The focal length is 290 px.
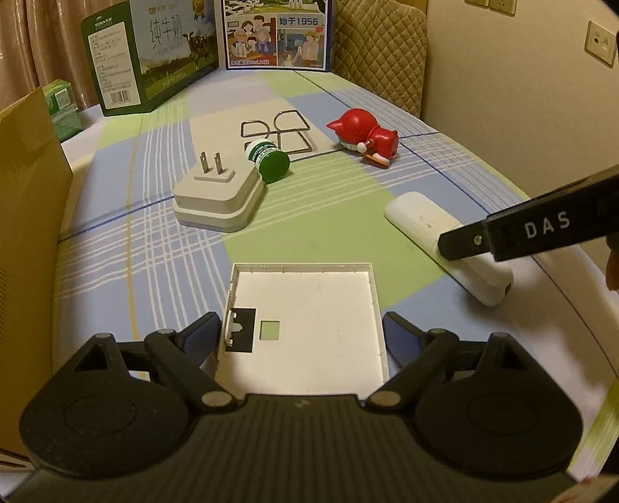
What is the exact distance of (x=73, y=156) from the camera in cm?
31.3

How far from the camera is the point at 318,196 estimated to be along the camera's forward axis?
0.243 m

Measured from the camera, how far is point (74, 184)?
26.7cm

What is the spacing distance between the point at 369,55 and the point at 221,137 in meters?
0.551

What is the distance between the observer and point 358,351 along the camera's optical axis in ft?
0.469

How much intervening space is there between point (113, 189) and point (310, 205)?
0.209 metres

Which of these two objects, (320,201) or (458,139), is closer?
(320,201)

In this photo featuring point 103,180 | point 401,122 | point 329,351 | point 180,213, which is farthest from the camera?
point 401,122

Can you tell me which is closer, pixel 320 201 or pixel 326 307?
pixel 326 307

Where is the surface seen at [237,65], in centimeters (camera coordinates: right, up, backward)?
(-14.1, 39.0, -53.3)

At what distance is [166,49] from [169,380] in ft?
1.712

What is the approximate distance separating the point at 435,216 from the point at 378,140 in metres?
0.104

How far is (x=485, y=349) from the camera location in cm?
7.4

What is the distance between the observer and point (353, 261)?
0.640 feet

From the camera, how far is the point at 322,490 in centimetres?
3.5

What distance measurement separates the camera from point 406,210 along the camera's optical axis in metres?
0.210

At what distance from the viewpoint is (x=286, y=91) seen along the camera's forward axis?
0.424 metres

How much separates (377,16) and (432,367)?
2.654 feet

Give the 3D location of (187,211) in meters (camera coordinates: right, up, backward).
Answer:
(-0.089, 0.026, -0.210)

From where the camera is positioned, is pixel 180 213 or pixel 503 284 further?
pixel 180 213

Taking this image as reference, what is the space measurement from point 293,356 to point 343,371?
2.7 cm

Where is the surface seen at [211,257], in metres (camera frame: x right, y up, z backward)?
(-0.065, -0.009, -0.197)

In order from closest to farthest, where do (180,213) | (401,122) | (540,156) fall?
(180,213) < (401,122) < (540,156)
